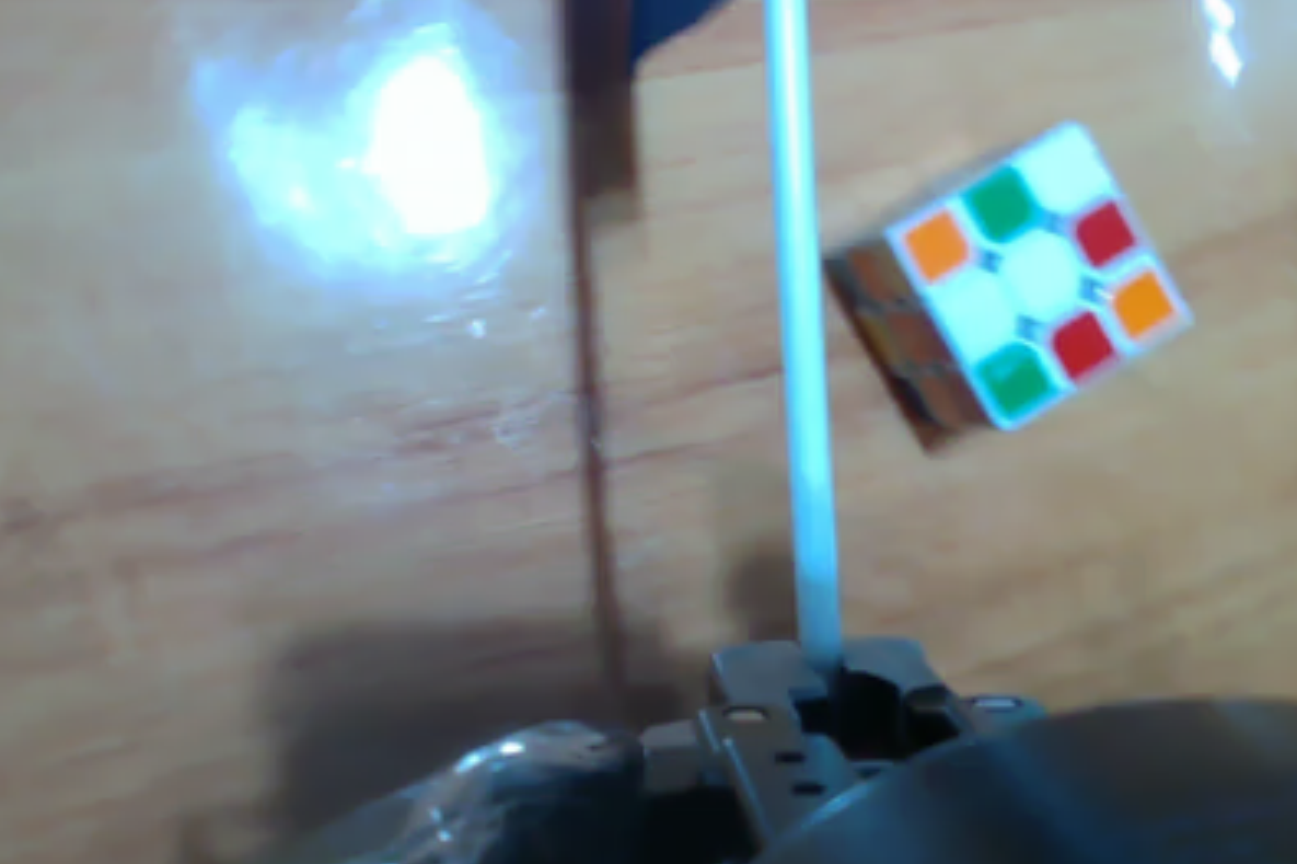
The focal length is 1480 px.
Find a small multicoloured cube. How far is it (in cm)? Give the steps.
Position in the image: (1009, 294)
Endpoints: (882, 365), (1133, 217)
Apparent size = √((1133 - 882)² + (365 - 217)²) = 291 px
Physical size ≈ 7.4 cm
Distance = focal length · physical size / apparent size = 1480 · 7.4 / 291 = 37.6 cm
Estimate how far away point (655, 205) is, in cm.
38.8
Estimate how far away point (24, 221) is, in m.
0.37
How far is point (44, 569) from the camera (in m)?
0.37
